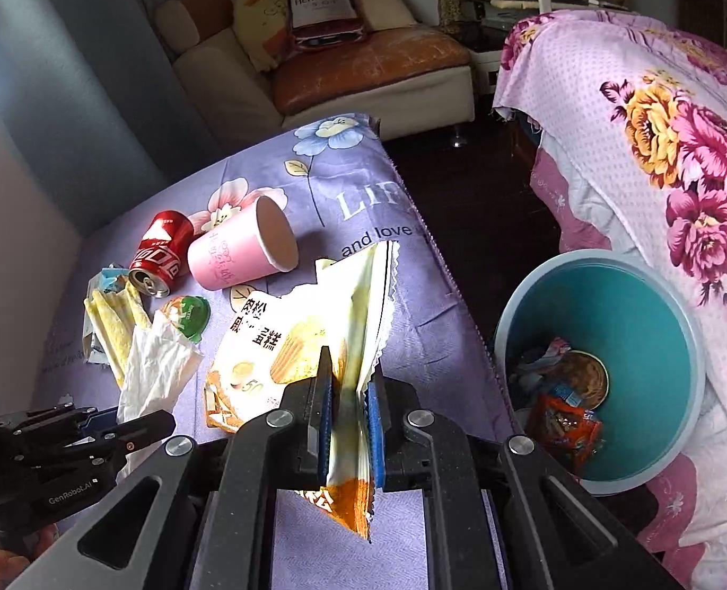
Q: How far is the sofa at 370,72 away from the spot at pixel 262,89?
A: ~33.3 cm
